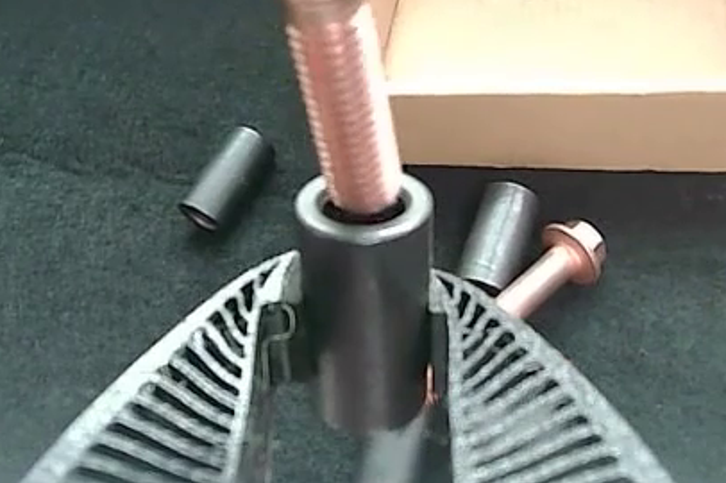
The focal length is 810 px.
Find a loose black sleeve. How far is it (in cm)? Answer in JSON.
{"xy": [224, 181], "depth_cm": 29.3}
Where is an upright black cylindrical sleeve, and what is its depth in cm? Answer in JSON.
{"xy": [365, 330], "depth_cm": 11.6}
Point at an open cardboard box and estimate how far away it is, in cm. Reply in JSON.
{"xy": [624, 129], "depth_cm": 25.8}
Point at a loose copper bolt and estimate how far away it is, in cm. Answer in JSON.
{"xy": [558, 260], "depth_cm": 24.8}
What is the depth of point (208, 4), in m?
0.38
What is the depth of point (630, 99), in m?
0.25
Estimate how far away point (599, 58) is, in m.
0.30
